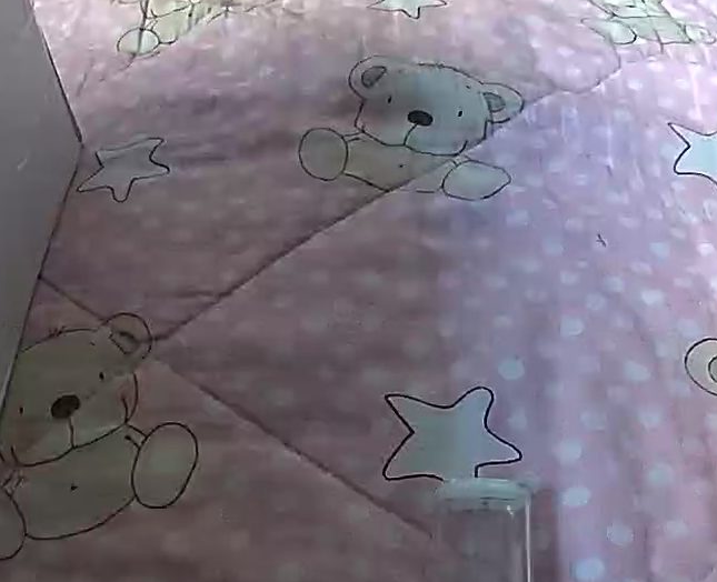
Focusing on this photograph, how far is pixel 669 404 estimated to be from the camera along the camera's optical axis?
0.461ft

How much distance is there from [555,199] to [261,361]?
0.292ft

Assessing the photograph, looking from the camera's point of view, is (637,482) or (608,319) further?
(608,319)

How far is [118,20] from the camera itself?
25.8 centimetres

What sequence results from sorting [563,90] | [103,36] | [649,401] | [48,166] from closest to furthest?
[649,401]
[48,166]
[563,90]
[103,36]

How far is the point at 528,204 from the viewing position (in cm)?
17.9

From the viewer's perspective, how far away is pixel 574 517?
126mm

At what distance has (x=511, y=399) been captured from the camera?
0.471ft

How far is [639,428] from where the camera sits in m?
0.14

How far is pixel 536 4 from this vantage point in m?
0.25

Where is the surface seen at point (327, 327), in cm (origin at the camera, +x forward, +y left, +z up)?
(15.8, 0.7, -0.8)

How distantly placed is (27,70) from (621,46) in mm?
196

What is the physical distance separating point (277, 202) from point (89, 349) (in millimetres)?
62

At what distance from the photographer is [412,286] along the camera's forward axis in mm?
164

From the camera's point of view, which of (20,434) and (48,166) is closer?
(20,434)

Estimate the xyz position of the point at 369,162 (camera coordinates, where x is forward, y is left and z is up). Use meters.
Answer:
(0.192, -0.002, 0.037)

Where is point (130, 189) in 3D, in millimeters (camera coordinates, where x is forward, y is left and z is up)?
(194, 67, 32)

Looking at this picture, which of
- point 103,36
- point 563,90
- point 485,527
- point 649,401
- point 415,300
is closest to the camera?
point 485,527

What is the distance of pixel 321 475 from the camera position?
0.14 meters

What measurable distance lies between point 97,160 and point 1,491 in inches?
4.23

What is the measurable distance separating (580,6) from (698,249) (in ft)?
0.43

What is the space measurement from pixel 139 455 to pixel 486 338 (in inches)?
3.23

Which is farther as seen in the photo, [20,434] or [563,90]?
[563,90]
